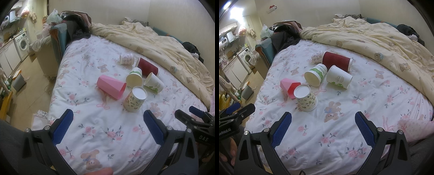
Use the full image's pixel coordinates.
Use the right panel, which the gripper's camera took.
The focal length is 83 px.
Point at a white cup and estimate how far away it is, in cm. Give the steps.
Pixel: (339, 77)
Endpoints: (328, 71), (350, 83)
Apparent span = √((350 - 328)² + (83 - 71)²) = 25 px
Real span ≈ 8.3 cm
Distance from the camera = focal length × real span / apparent span = 83 × 8.3 / 25 = 27.6 cm
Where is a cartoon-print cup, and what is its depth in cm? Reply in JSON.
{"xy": [306, 99], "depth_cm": 23.1}
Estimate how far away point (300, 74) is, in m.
0.40
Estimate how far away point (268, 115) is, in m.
0.26
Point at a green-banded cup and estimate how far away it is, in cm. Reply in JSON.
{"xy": [316, 76], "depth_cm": 28.4}
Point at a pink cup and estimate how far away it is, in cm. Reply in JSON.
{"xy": [289, 87], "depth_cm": 26.5}
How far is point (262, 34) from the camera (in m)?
0.75
